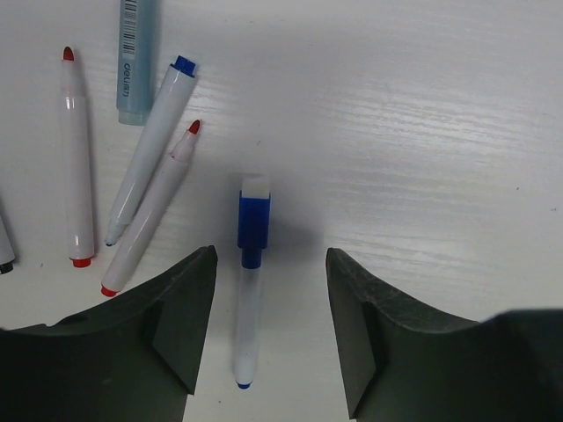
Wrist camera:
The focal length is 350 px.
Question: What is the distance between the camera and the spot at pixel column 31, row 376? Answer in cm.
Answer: 4.8 cm.

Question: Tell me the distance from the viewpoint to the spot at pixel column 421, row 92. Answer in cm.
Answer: 13.9 cm.

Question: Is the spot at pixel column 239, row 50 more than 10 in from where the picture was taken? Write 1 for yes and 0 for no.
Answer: 0

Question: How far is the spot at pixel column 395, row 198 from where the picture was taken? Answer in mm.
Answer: 154 mm.

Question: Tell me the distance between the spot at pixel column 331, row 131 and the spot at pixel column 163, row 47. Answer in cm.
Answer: 7.2 cm.

